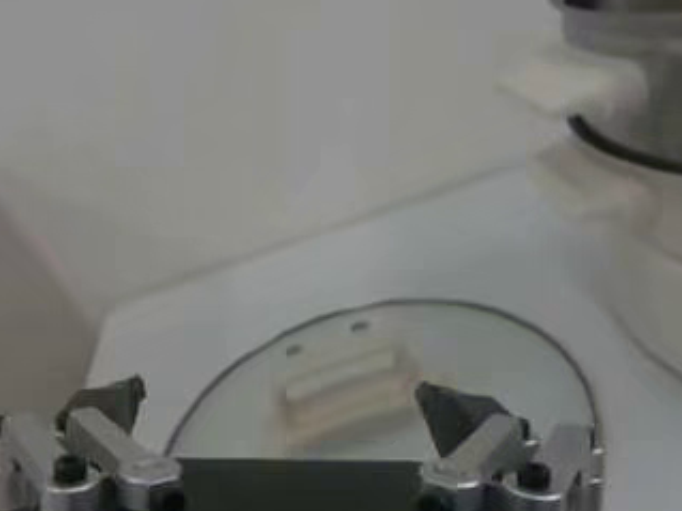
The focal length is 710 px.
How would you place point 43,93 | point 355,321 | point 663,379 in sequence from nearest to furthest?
point 663,379 → point 355,321 → point 43,93

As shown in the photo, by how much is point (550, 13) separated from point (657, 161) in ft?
1.174

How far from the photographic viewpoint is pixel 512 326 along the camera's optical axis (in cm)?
51.3

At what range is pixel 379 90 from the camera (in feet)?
2.197

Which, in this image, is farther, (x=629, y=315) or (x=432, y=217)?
(x=432, y=217)

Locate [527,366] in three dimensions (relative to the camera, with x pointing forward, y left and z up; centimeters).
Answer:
(47.6, -11.8, -7.1)

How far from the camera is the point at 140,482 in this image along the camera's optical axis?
0.145 meters

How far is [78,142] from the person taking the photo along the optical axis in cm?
65.1

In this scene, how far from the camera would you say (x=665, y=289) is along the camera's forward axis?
15.68 inches

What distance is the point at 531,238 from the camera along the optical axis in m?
0.604

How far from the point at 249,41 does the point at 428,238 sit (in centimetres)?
24.3

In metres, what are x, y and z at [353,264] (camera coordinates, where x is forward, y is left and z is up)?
(0.651, -0.009, -0.007)

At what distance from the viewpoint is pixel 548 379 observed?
462mm

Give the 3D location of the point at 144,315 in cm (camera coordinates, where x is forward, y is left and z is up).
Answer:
(68.9, 19.8, -6.0)

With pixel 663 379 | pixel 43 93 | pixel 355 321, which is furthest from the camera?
pixel 43 93

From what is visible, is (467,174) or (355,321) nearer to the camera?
(355,321)

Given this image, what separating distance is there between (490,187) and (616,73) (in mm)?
364

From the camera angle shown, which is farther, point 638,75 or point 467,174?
point 467,174

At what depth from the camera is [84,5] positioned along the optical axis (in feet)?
1.954

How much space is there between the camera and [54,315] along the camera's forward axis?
2.399ft

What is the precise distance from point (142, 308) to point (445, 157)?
340 mm

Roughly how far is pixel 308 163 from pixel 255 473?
1.797 ft

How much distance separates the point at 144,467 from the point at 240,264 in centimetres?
57.2
